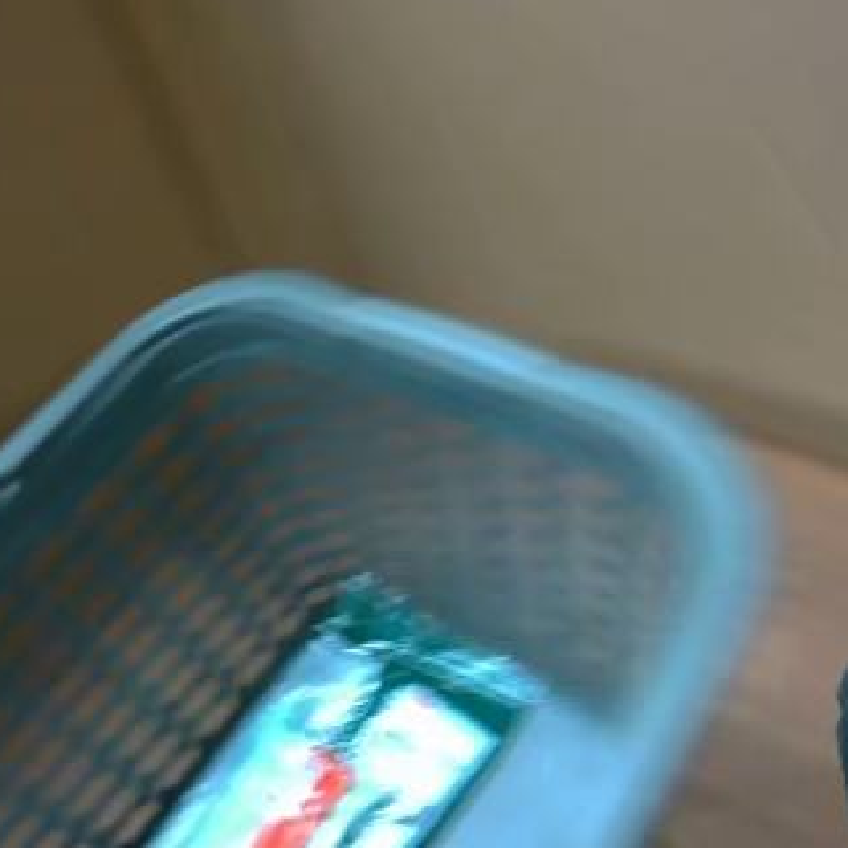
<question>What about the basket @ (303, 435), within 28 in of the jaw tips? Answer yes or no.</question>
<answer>yes</answer>
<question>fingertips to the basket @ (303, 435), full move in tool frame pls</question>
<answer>left: 1.8 in, down: 5.9 in and forward: 13.1 in</answer>
